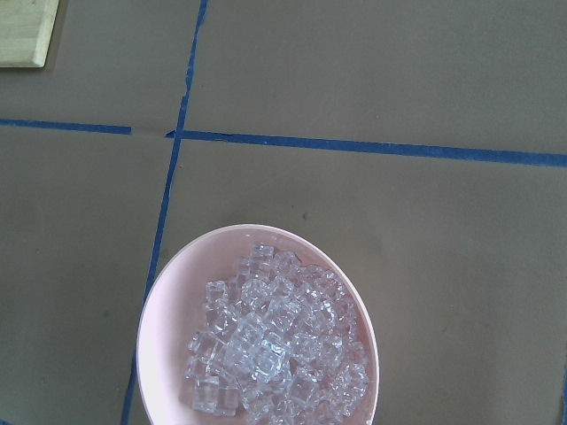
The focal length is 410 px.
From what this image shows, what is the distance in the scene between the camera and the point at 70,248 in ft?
1.723

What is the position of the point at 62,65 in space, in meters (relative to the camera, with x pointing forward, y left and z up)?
(0.572, 0.311, 0.205)

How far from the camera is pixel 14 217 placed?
57.3cm

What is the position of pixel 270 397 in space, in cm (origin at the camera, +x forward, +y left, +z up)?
(35.4, 1.2, -16.2)

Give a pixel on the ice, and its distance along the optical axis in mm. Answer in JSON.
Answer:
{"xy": [275, 354], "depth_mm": 351}

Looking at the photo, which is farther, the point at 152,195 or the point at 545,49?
the point at 152,195

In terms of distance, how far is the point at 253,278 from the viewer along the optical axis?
1.227ft

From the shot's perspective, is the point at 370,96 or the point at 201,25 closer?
the point at 370,96

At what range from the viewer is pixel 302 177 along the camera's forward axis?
414 millimetres

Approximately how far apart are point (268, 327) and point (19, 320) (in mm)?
391

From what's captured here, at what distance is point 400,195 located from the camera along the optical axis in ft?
1.228

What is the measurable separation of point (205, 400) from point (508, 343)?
26.2cm

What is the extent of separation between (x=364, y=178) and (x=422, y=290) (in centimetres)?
11.4

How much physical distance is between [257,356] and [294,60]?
0.976 ft

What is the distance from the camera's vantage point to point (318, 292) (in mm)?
348

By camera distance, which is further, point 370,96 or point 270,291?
point 370,96

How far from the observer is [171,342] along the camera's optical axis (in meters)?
0.376

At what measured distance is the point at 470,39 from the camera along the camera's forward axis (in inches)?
14.43
